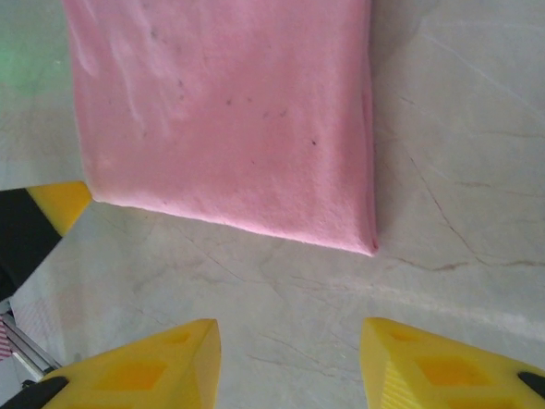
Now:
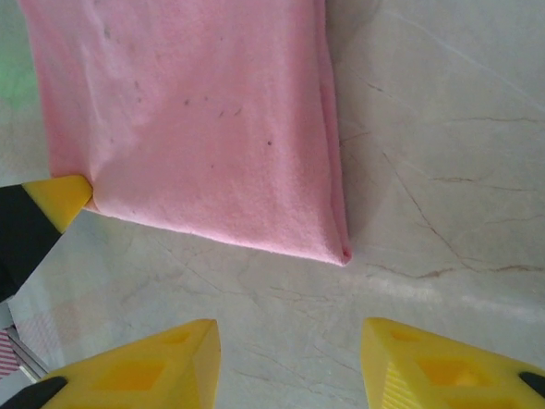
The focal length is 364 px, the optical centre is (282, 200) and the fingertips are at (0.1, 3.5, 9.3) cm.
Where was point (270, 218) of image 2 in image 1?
[308, 211]
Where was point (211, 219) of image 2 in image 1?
[247, 211]
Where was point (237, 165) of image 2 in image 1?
[279, 161]
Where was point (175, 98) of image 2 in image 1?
[219, 98]
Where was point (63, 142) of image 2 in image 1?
[90, 131]
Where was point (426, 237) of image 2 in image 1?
[445, 234]
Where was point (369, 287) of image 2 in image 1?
[388, 278]
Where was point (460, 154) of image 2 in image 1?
[480, 162]
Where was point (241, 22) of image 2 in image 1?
[292, 33]
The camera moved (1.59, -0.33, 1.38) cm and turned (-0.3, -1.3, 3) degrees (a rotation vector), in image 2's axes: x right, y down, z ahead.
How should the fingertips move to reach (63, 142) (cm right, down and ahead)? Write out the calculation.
Match in image 1: (90, 131)
Lens distortion: small
With the camera's turn undone = (90, 131) rotated by (0.3, 1.3, -3) degrees = (97, 140)
Shift in x = 97 − 63 = 34 px
Pixels from centre = 97 − 282 = -185 px
Depth = (focal length × move right − pixels from centre × move ahead) / shift = (364 × 1.59 − (-185) × 1.38) / 34 = (578.76 − (-255.3)) / 34 = 834.06 / 34 = 24.5 cm
Right of the camera ≈ -15.0 cm
Down from the camera ≈ -4.0 cm
From the fingertips = (right, down, depth) − fingertips = (-15.0, -4.0, 24.5) − (0.1, 3.5, 9.3) = (-15.1, -7.5, 15.2) cm
Is that point where the fingertips would close? no
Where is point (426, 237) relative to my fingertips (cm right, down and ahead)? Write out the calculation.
Match in image 1: (445, 234)
Lens distortion: small
With the camera's turn undone = (445, 234) rotated by (0.3, 1.3, -3) degrees = (456, 224)
Shift in x = 456 − 426 = 30 px
Pixels from centre = 456 − 282 = 174 px
Depth = (focal length × move right − pixels from centre × move ahead) / shift = (364 × 1.59 − 174 × 1.38) / 30 = (578.76 − 240.12) / 30 = 338.64 / 30 = 11.3 cm
Right of the camera = (x − centre x) × depth / focal length = (426 − 282) × 11.3 / 364 = 4.5 cm
Down from the camera = (y − centre y) × depth / focal length = (237 − 200) × 11.3 / 364 = 1.1 cm
From the fingertips = (right, down, depth) − fingertips = (4.5, 1.1, 11.3) − (0.1, 3.5, 9.3) = (4.4, -2.4, 2.0) cm
Is that point where the fingertips would close? no
